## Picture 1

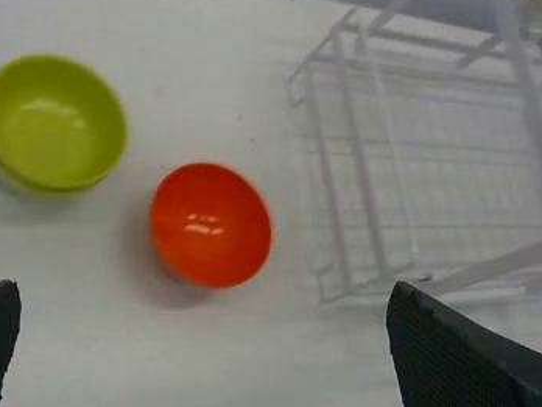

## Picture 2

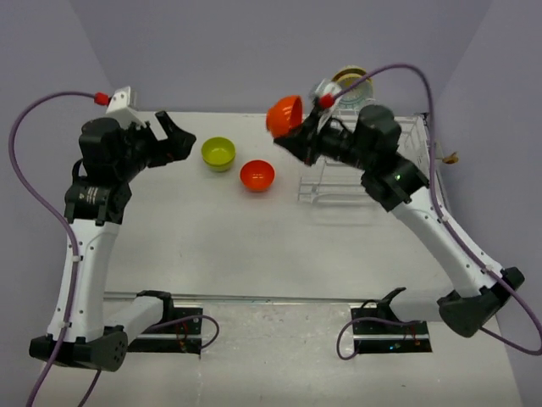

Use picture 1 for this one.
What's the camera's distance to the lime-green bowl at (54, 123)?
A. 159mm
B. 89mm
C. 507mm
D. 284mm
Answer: C. 507mm
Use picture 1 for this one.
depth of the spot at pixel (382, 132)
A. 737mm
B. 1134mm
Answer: A. 737mm
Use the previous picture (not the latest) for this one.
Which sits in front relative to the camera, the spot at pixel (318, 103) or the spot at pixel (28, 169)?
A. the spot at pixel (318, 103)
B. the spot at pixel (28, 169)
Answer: B. the spot at pixel (28, 169)
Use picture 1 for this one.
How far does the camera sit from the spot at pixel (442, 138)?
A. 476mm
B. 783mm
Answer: B. 783mm
